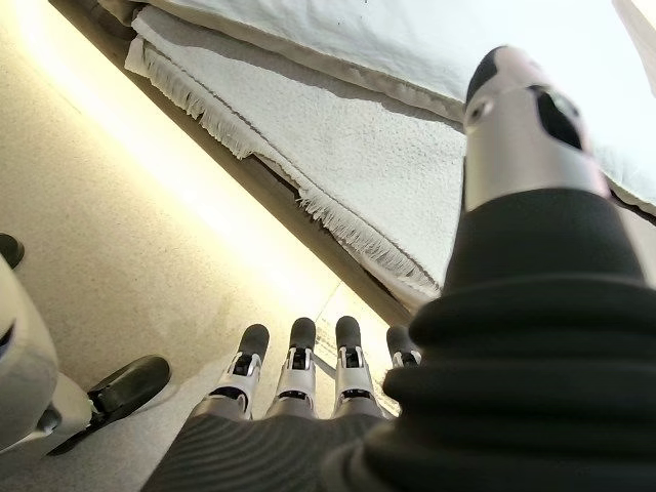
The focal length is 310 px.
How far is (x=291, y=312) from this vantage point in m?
0.671

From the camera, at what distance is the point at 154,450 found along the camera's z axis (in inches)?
20.59

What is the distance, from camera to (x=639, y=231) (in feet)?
1.701

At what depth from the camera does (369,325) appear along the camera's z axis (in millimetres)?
701

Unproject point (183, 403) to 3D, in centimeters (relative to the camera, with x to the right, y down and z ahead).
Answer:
(-25.3, 27.5, 56.2)

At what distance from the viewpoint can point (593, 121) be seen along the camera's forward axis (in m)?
0.522

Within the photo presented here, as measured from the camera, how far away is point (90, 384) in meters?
0.528

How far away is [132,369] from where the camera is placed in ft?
1.760

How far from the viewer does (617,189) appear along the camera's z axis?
1.676 feet

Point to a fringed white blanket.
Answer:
[338, 174]
